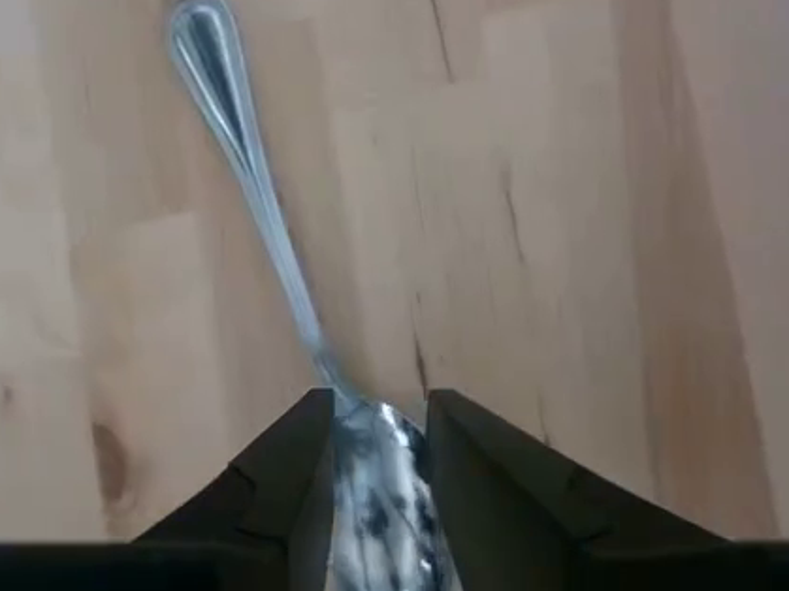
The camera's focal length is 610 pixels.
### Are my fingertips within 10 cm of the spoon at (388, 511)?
Yes

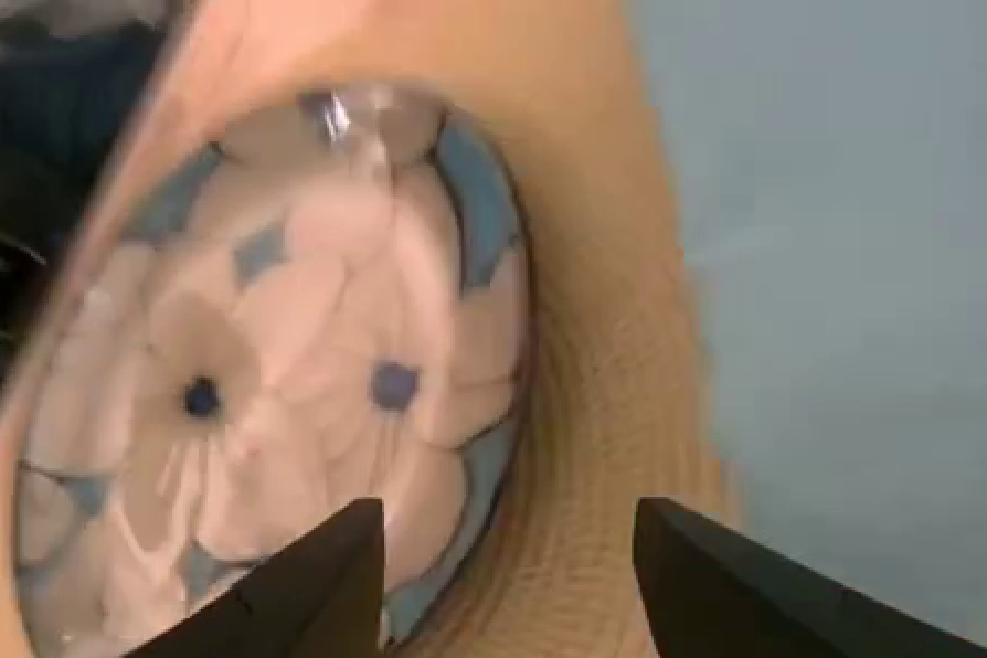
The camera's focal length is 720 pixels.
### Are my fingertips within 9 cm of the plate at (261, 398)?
No

